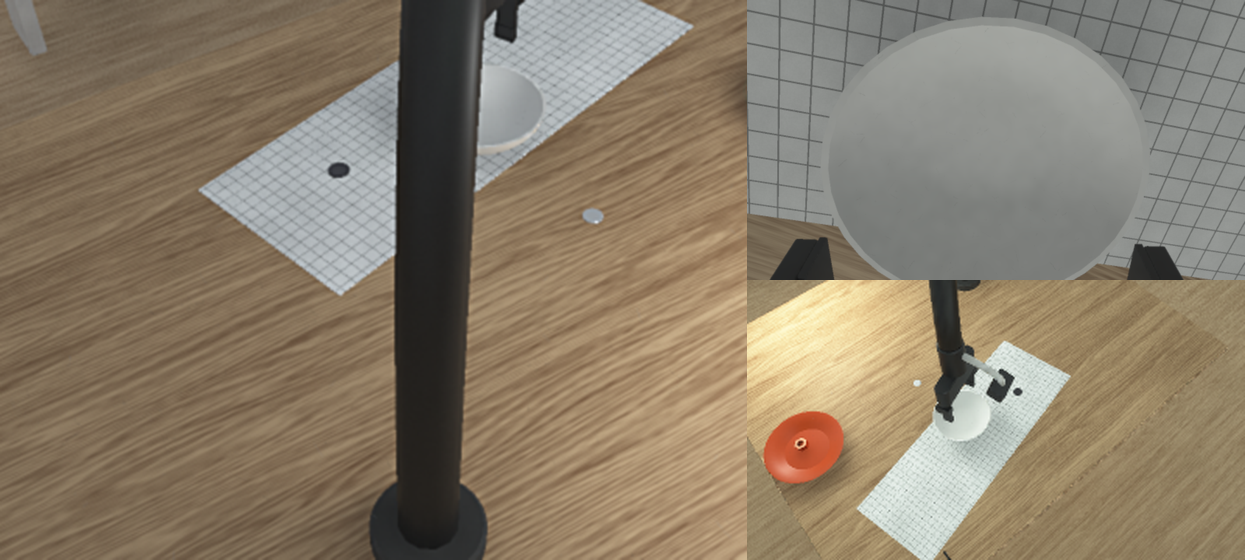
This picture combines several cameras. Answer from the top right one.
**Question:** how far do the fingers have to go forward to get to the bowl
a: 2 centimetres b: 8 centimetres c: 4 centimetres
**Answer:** b

